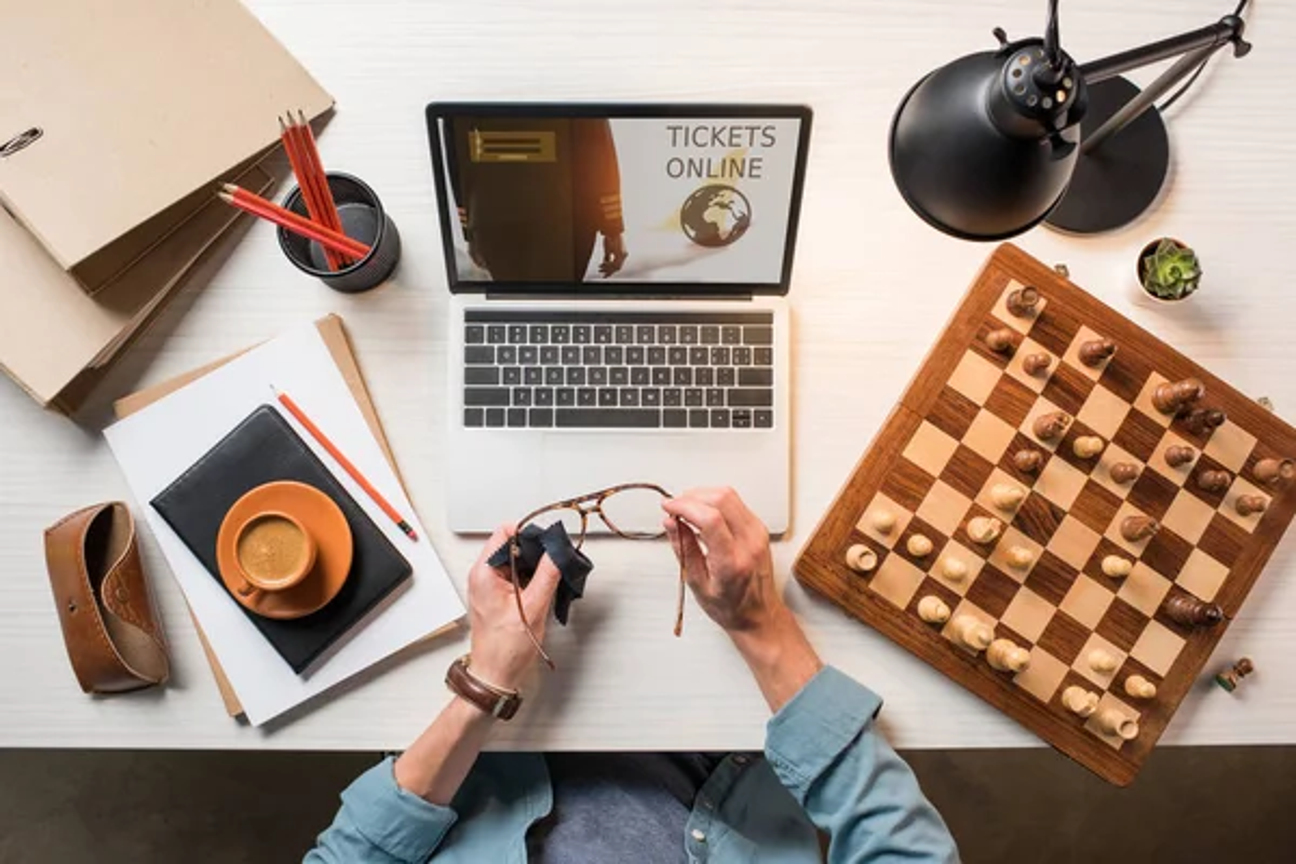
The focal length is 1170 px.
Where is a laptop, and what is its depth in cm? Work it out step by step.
Pixel: (618, 299)
Edges: (597, 528), (636, 104)
Size in the image = sqrt((636 - 597)^2 + (528 - 104)^2) = 426 px
True size: about 36.9 cm
Distance from the camera = focal length * true size / size in the image = 1170 * 36.9 / 426 = 101.3 cm
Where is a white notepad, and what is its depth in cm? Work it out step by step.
Pixel: (351, 433)
Edges: (217, 372), (351, 675)
Size in the image = sqrt((351 - 217)^2 + (675 - 372)^2) = 331 px
True size: about 28.8 cm
Distance from the camera = focal length * true size / size in the image = 1170 * 28.8 / 331 = 101.8 cm
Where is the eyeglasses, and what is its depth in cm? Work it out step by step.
Pixel: (618, 519)
Edges: (510, 575), (670, 495)
Size in the image = sqrt((670 - 510)^2 + (575 - 495)^2) = 179 px
True size: about 15.4 cm
Distance from the camera = focal length * true size / size in the image = 1170 * 15.4 / 179 = 100.7 cm
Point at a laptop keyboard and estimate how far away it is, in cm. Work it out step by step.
Pixel: (618, 370)
Edges: (465, 368), (772, 372)
Size in the image = sqrt((772 - 465)^2 + (372 - 368)^2) = 307 px
True size: about 26.7 cm
Distance from the camera = focal length * true size / size in the image = 1170 * 26.7 / 307 = 101.8 cm
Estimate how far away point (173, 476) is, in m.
1.014
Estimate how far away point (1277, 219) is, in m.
1.053
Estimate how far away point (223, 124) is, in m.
1.008
